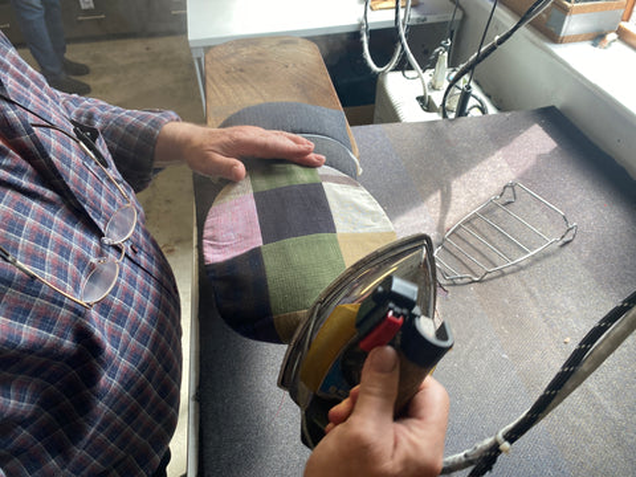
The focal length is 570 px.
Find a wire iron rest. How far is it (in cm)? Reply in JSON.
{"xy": [500, 236], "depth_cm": 82.5}
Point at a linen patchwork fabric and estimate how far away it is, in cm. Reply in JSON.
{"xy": [285, 243], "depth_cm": 64.6}
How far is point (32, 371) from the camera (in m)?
0.54
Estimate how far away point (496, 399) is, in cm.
66.9
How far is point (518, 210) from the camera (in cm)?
86.5
